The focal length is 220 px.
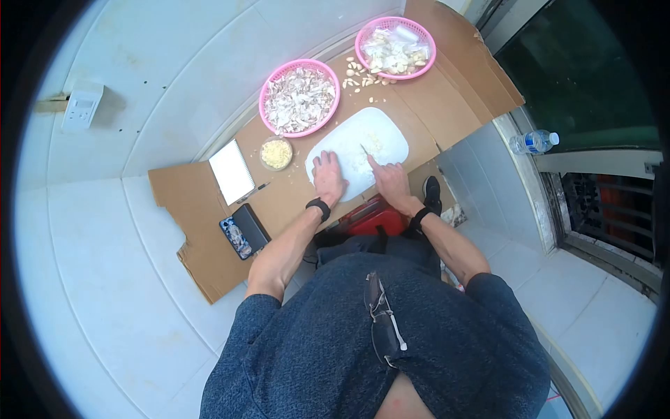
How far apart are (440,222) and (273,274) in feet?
1.252

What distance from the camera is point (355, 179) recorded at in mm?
651

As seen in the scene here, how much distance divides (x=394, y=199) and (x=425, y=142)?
22.8cm

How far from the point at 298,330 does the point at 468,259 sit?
13.75 inches

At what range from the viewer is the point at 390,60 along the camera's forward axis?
19.92 inches

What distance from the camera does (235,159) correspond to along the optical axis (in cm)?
68.3

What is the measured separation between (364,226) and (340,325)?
2.617 feet

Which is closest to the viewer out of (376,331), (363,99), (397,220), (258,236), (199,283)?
(376,331)

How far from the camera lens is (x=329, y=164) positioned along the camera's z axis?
1.906 feet

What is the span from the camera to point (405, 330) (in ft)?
0.640

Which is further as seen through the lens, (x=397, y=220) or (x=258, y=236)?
(x=397, y=220)

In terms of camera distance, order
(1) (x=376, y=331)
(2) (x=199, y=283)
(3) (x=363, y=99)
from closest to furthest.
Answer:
1. (1) (x=376, y=331)
2. (2) (x=199, y=283)
3. (3) (x=363, y=99)

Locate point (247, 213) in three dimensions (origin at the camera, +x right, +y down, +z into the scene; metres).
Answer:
(-0.323, -0.010, 0.686)

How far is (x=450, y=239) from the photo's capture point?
0.432 metres

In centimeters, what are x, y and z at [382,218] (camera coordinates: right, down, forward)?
(19.0, 0.9, 99.4)

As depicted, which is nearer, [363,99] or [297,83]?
[297,83]

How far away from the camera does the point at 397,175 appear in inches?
21.83

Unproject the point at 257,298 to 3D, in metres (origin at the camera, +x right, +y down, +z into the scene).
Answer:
(-0.132, 0.129, 0.302)

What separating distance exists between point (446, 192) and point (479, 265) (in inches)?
43.03

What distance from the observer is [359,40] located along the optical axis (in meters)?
0.510

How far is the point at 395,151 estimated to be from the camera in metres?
0.614

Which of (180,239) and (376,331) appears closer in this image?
(376,331)

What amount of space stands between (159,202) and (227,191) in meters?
0.267
